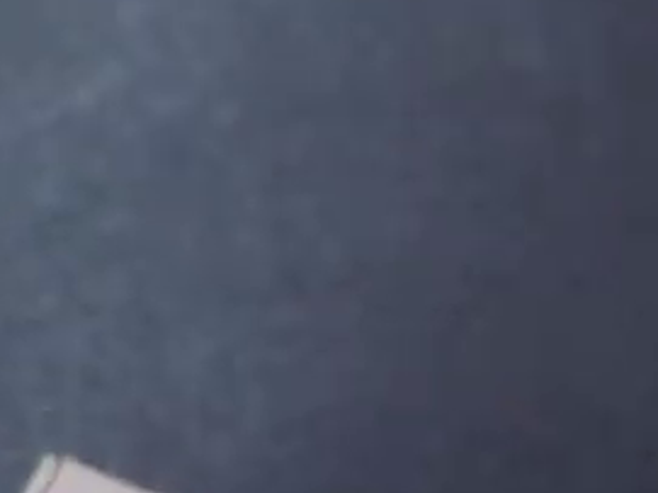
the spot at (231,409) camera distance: 0.550 meters
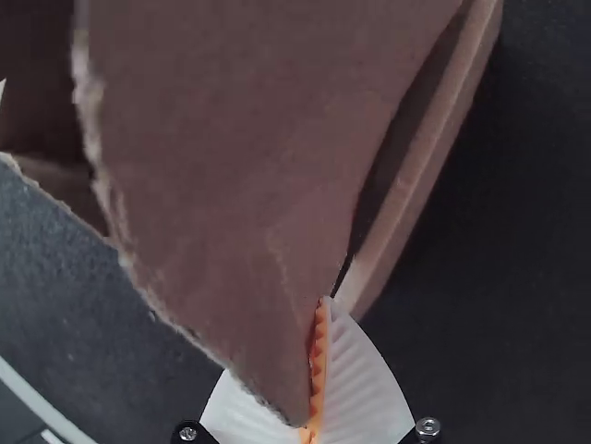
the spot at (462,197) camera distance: 0.204 meters
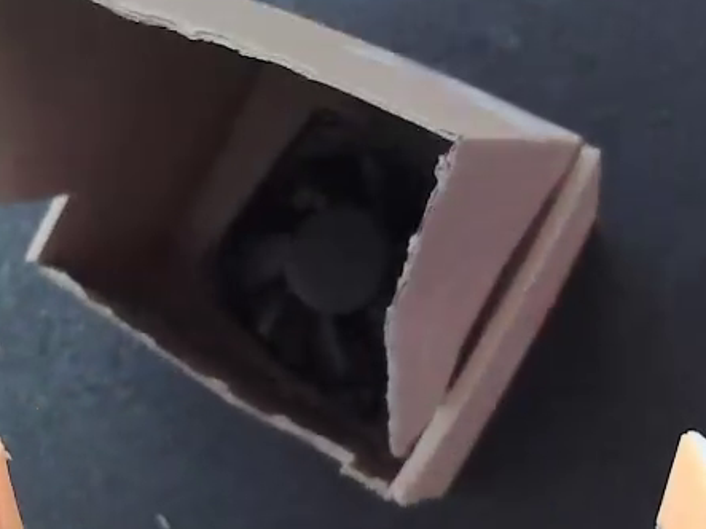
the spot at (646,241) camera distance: 0.349 meters
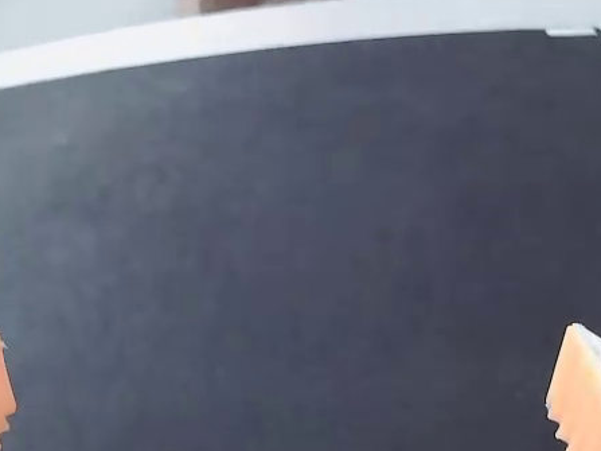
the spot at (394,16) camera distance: 0.940 meters
